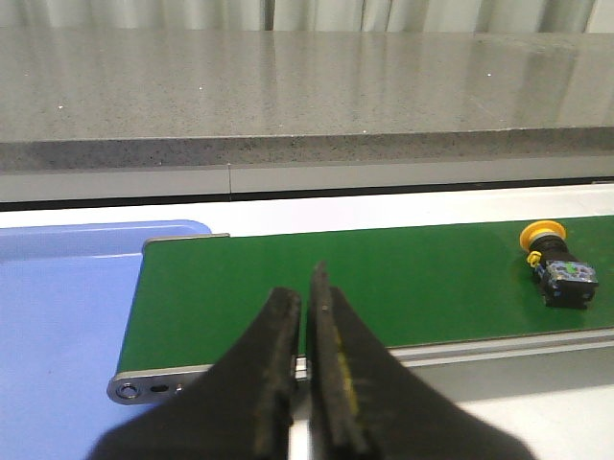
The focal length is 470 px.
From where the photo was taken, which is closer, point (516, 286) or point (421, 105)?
point (516, 286)

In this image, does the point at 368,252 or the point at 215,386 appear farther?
the point at 368,252

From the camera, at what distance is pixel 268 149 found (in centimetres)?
59.8

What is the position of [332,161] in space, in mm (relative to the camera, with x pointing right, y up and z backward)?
(32, 62, -620)

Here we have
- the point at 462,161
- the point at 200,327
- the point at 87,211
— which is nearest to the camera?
the point at 200,327

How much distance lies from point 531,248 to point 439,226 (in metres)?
0.085

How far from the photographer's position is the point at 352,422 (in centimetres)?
6.4

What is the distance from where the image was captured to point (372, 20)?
43.39 inches

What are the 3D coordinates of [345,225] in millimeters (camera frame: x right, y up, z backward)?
(48, -22, -593)

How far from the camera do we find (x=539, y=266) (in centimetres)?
39.6

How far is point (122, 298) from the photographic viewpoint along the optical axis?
46.5cm

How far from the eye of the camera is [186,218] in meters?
0.593

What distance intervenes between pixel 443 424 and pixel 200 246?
39.0 centimetres

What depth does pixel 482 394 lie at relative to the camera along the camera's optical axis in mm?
393

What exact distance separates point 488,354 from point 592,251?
166 mm

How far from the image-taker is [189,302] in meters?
0.376

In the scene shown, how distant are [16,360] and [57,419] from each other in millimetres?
78

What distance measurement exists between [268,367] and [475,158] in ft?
2.045

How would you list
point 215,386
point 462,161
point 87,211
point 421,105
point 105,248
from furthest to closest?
point 421,105 → point 462,161 → point 87,211 → point 105,248 → point 215,386

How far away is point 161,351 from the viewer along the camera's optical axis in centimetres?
33.3

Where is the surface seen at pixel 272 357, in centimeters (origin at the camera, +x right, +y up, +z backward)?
(-0.6, -2.6, -8.1)

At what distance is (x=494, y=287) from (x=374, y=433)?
0.368m

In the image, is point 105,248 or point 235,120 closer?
point 105,248
